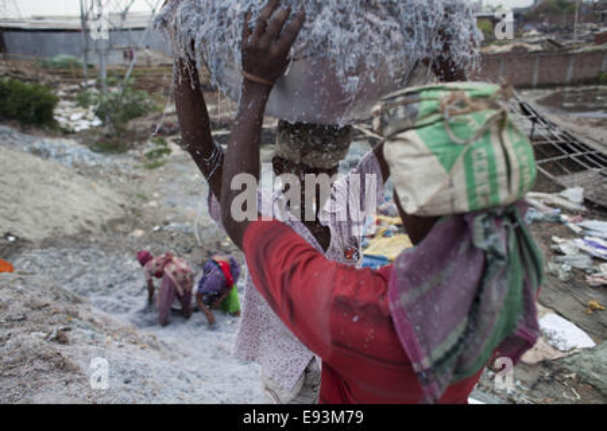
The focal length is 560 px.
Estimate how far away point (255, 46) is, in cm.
100.8
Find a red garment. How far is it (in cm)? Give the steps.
Position in the image: (337, 318)
Endpoints: (248, 226), (418, 402)
Apparent size = √((418 - 248)² + (402 - 226)²) = 245 px
Physical size ≈ 42.0 cm
Distance = focal length · physical size / apparent size = 560 · 42.0 / 245 = 96.0 cm
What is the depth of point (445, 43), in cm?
116.4
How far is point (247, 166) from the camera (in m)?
1.074
